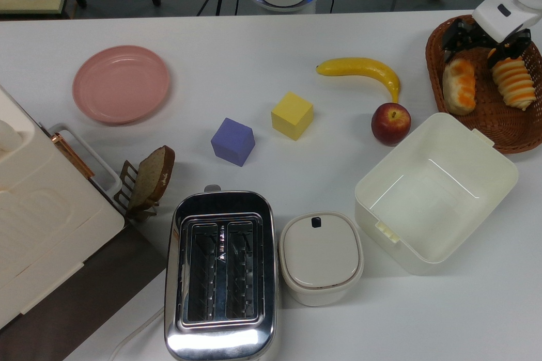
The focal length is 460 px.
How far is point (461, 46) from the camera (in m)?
0.83
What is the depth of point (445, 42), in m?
0.84
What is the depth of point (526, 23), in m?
0.70
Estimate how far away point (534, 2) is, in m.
0.67
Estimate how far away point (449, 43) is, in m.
0.82
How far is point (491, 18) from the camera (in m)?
0.69
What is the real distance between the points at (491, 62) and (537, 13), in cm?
20.2
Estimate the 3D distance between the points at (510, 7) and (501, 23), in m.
0.03
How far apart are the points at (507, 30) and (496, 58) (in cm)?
19.1
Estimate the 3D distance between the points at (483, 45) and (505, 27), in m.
0.14
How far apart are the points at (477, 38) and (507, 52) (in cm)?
8.6
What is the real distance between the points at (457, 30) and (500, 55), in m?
0.12
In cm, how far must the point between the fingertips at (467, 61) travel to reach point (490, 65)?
4.3
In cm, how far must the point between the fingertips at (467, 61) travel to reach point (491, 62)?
4.4
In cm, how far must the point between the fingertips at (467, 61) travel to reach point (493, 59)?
4.7
